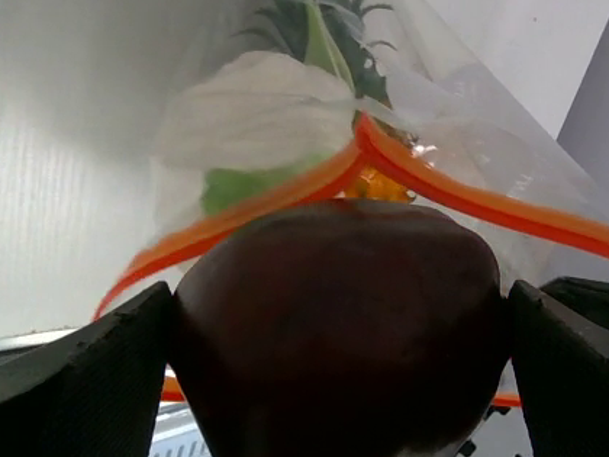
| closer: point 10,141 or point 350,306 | Point 350,306. |
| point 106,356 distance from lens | 10.4 centimeters. |
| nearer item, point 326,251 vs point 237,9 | Point 326,251. |
